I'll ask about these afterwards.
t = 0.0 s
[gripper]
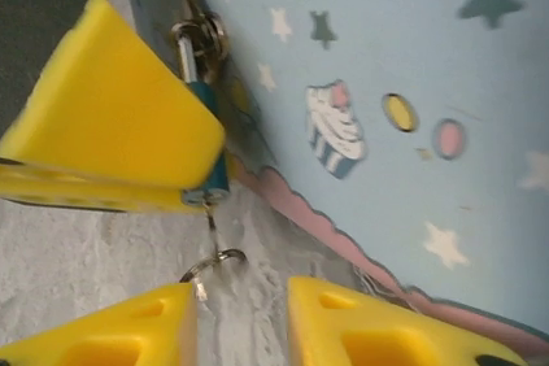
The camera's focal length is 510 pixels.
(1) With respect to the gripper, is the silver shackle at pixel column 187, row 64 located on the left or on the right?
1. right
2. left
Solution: 2
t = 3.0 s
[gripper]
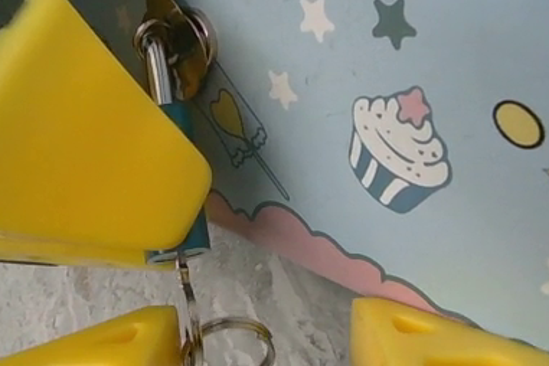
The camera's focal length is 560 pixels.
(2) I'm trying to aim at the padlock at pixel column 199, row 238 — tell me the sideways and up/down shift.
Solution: Left: 10 millimeters / up: 16 millimeters.
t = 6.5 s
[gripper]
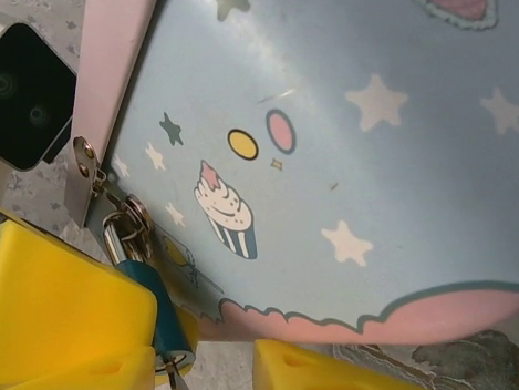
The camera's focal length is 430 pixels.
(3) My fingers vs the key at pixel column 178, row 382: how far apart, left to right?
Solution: Left: 5 millimeters.
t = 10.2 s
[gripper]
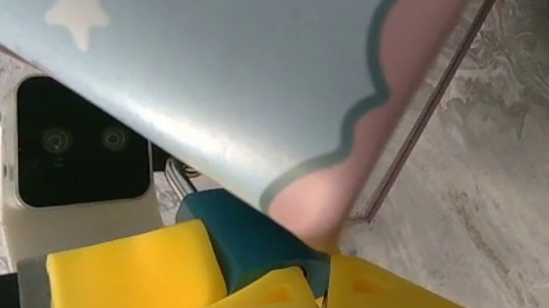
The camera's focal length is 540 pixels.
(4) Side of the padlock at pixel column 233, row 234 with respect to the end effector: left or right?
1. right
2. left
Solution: 2
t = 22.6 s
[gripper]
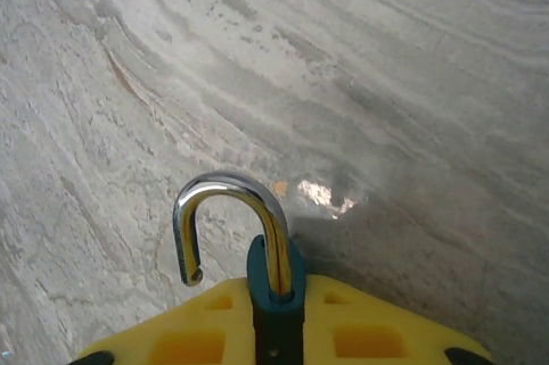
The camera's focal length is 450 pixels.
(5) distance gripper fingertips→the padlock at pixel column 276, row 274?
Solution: 13 millimeters.
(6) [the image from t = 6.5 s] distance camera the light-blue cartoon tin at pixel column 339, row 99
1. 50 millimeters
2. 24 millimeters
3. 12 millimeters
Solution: 1
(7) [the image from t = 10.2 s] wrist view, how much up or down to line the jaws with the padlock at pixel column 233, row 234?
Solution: Up: 7 millimeters.
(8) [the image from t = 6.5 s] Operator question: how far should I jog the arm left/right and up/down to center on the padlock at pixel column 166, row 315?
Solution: Left: 8 millimeters / up: 5 millimeters.
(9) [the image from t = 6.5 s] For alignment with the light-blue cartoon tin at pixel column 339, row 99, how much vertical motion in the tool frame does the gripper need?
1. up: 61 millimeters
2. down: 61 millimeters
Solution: 1
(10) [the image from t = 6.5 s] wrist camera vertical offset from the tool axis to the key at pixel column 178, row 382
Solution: Down: 14 millimeters.
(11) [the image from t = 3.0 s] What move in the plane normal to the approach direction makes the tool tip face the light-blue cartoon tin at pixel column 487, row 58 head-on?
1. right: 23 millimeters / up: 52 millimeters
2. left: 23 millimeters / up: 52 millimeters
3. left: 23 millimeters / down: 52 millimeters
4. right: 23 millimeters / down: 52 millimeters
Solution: 1
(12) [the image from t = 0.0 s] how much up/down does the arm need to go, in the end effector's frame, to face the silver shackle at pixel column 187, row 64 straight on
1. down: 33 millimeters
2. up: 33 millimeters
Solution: 2
